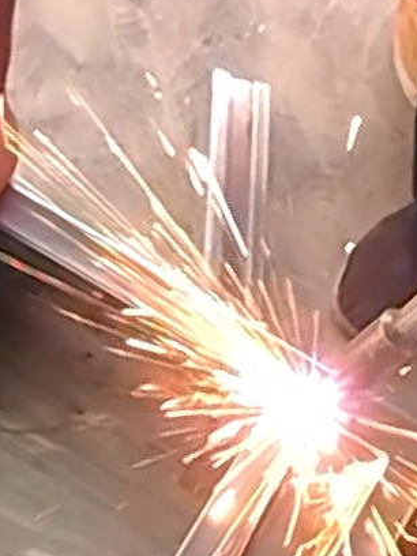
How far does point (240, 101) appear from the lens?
1226 millimetres

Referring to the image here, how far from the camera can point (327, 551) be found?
385 mm

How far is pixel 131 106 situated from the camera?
4.344ft

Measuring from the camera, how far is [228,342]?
397 millimetres

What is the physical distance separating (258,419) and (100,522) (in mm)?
93

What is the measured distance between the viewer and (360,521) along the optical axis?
38.4cm

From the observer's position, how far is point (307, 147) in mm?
1269

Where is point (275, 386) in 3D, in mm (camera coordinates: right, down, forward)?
(26, 42, 397)

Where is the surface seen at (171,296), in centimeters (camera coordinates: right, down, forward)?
(-1.5, 0.8, 41.1)

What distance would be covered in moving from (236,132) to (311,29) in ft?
0.69

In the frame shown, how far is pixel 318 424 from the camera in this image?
1.301ft

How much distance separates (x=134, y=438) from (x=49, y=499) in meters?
0.04

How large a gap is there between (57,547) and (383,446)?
146 millimetres

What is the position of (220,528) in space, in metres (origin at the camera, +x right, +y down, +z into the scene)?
(0.004, 0.095, 0.386)

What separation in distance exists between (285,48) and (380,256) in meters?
0.33

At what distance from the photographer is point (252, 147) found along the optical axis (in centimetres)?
121.1

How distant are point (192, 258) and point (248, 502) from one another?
0.325 feet

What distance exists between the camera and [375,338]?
352mm
